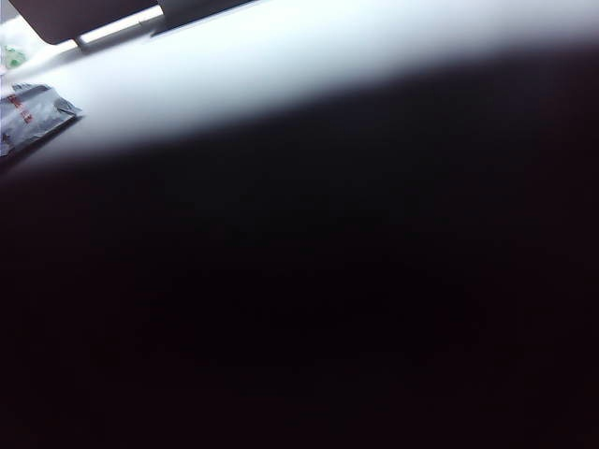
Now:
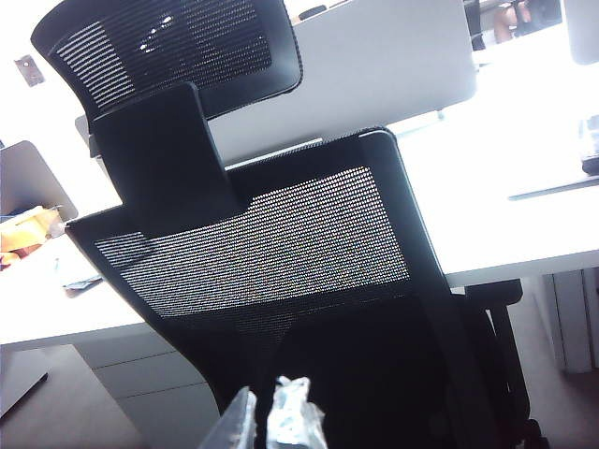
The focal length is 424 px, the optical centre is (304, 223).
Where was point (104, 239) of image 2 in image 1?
out of view
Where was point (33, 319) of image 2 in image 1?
out of view
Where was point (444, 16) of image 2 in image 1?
out of view
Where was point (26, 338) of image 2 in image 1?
out of view
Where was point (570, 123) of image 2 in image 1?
out of view
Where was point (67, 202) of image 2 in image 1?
out of view
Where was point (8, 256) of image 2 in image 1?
out of view
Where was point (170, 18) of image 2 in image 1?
out of view
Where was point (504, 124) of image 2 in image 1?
out of view
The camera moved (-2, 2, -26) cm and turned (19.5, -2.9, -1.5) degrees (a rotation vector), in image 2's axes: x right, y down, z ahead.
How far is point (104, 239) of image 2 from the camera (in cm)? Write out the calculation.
In image 1: out of view, so can't triangulate
Depth by eye ≈ 57.3 cm
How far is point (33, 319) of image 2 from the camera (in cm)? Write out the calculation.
In image 1: out of view, so can't triangulate
Depth by eye ≈ 85.9 cm
